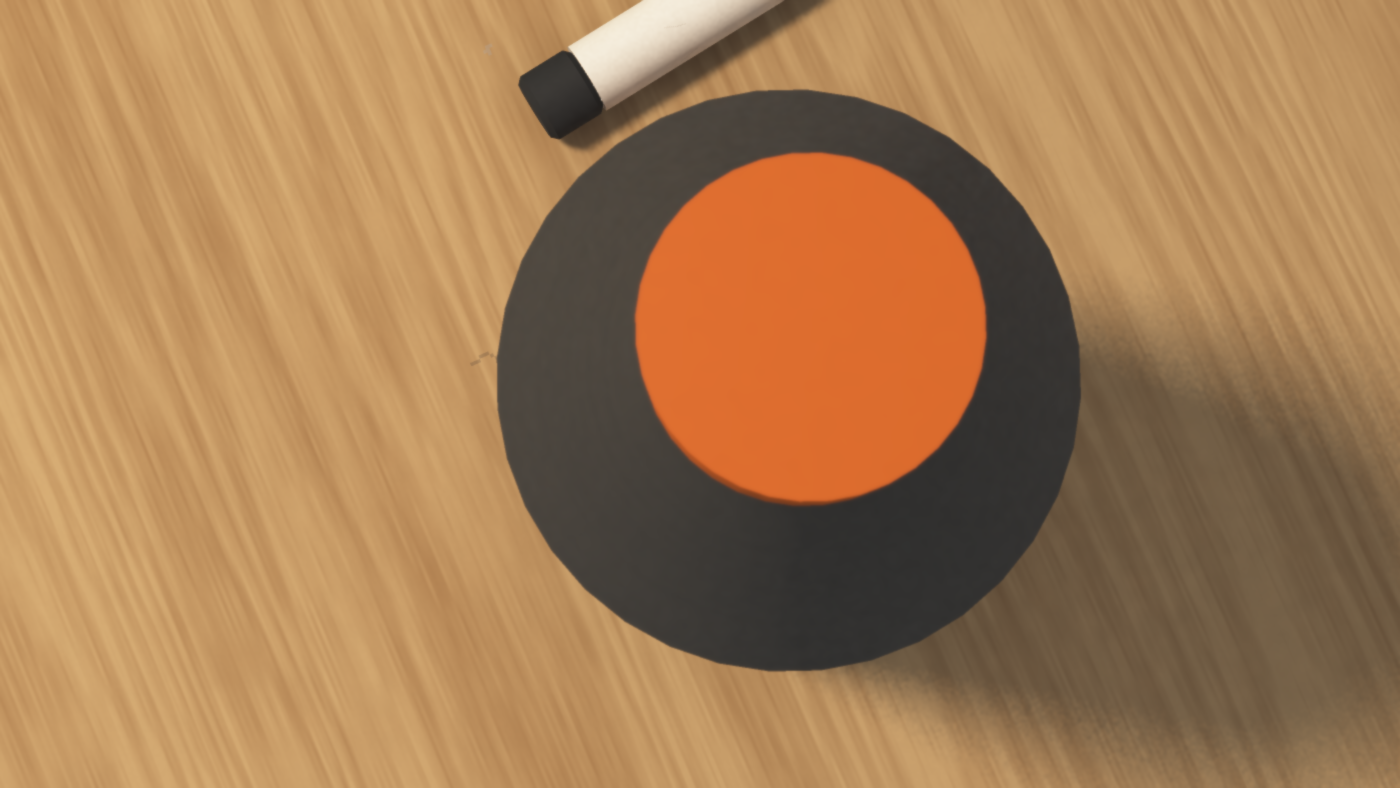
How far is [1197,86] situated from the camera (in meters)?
0.361

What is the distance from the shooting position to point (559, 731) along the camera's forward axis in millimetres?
353

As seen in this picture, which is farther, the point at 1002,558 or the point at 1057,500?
the point at 1057,500

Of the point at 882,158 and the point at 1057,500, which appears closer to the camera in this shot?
the point at 882,158

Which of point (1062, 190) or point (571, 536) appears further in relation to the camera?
point (1062, 190)

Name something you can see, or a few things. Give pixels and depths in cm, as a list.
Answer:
- bottle [788,380]: 18.8 cm

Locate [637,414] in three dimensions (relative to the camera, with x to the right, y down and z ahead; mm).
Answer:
(-6, 2, 212)

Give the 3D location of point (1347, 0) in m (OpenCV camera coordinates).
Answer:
(0.106, -0.065, 0.362)

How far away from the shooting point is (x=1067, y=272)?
358 mm

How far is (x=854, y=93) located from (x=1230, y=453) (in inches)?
3.32

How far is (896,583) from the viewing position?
0.225 meters

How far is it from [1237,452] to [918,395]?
0.181m

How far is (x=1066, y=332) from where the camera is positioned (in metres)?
0.237

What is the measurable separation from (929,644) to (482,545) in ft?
0.241

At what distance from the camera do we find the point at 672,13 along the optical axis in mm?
350

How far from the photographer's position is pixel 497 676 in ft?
1.160

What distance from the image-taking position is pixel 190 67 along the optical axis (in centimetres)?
36.1

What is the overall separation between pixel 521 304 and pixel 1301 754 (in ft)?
0.579
